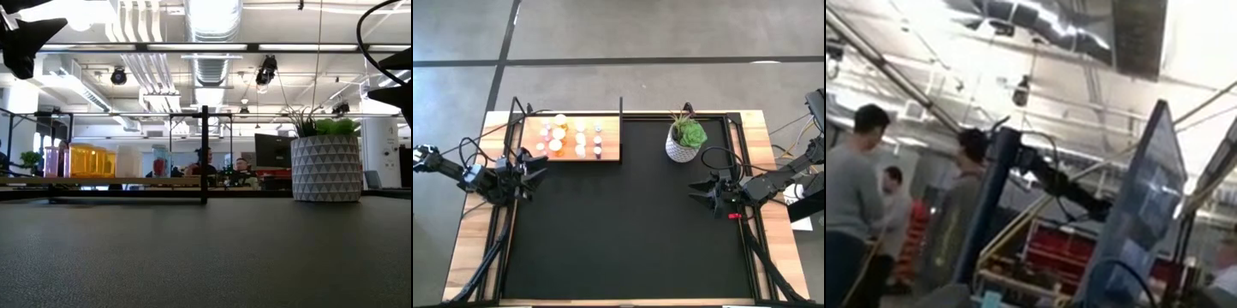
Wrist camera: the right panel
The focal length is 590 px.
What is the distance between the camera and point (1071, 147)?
5.015m

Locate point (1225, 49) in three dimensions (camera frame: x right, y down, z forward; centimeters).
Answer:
(123.1, -65.5, 380.3)

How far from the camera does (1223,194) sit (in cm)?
456.2

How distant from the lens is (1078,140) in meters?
5.025

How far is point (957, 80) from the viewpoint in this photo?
5.013 metres

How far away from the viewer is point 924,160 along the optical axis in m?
4.970

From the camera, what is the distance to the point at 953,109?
5135 mm

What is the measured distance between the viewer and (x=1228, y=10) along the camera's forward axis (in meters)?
3.412

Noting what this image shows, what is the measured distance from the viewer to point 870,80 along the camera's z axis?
16.791 feet

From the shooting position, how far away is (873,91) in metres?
5.109
